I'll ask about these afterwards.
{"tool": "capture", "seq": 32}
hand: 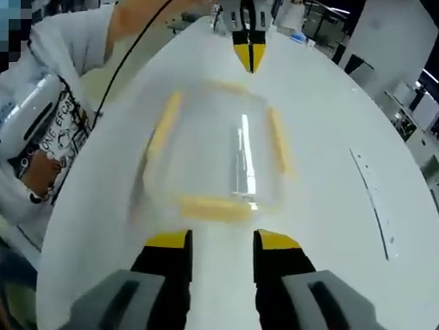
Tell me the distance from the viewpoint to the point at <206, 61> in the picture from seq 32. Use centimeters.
52.8
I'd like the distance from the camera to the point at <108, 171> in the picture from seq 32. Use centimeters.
23.5
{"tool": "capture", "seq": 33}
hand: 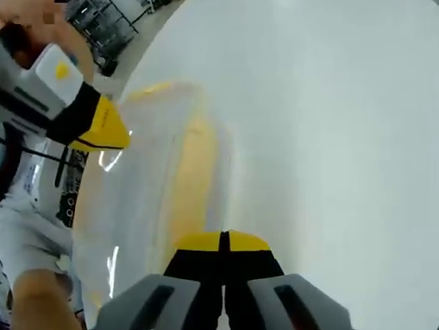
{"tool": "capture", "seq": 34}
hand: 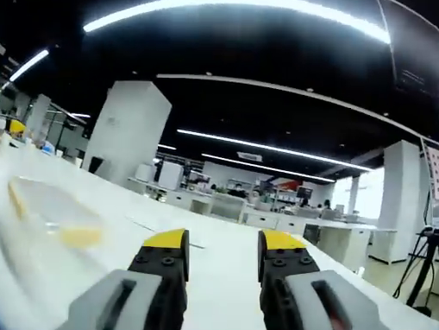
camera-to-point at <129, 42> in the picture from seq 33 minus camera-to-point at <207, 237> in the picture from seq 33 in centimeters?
294.4
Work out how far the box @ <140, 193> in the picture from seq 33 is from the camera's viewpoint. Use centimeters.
22.6
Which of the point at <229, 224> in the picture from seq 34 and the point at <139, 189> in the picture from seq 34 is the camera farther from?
point at <139, 189> in the picture from seq 34
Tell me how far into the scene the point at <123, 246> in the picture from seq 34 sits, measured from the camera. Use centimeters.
32.5
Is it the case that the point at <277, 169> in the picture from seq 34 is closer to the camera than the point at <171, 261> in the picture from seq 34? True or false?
false
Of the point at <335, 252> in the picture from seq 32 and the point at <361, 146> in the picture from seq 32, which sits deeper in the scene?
point at <361, 146> in the picture from seq 32
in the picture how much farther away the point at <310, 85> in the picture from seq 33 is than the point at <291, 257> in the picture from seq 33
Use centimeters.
4.7
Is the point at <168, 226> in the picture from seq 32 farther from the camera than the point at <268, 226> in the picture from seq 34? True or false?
false
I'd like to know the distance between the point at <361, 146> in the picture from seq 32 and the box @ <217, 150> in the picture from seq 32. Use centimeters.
43.4
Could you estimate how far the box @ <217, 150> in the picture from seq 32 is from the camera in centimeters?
30.0
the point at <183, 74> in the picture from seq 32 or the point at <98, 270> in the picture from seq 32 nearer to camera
point at <98, 270> in the picture from seq 32
